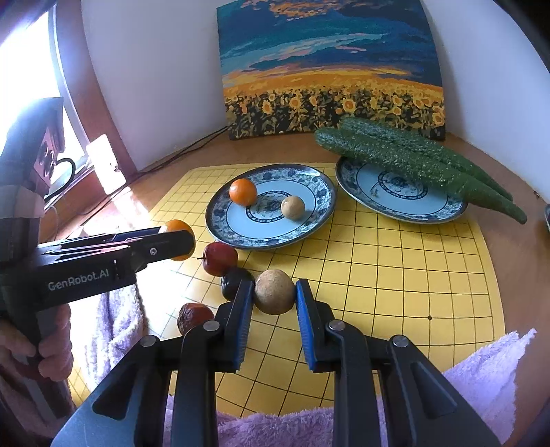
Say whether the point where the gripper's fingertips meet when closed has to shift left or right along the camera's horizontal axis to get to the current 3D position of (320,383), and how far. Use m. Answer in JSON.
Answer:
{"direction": "right", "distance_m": 0.028}

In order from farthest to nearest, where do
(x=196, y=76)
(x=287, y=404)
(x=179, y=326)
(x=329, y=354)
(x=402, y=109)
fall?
1. (x=196, y=76)
2. (x=402, y=109)
3. (x=179, y=326)
4. (x=287, y=404)
5. (x=329, y=354)

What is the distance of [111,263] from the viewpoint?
0.250 ft

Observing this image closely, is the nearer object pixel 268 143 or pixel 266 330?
pixel 266 330

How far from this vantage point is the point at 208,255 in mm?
171

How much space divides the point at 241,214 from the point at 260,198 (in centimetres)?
3.3

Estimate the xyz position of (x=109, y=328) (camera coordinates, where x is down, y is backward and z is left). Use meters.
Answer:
(0.099, -0.148, 0.168)

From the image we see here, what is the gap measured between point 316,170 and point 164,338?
9.73 inches

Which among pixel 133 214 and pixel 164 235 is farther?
pixel 133 214

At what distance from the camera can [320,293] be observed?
0.16 m

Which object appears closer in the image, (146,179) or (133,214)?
(133,214)

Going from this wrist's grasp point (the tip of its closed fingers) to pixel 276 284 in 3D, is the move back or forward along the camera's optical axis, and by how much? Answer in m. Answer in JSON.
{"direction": "back", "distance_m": 0.019}

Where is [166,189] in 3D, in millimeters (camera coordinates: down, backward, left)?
(-78, -355, 205)

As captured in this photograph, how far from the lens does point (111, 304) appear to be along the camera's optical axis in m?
0.17

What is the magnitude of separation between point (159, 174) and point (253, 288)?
0.44 metres

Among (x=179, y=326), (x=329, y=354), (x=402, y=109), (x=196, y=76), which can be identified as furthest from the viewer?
(x=196, y=76)

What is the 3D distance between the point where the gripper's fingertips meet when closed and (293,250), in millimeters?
70

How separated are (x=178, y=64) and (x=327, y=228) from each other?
54.6 centimetres

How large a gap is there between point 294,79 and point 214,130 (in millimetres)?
264

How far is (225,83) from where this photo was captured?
1.292 ft

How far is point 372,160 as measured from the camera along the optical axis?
0.719ft

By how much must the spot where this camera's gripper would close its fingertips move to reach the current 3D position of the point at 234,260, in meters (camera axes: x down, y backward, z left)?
(-0.011, -0.048, 0.036)

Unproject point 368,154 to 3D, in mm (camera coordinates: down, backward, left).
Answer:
(-89, -218, -108)

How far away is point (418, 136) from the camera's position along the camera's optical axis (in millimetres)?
204

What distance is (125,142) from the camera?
17.27 inches

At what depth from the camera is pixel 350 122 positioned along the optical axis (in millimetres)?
270

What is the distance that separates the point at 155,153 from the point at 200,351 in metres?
0.60
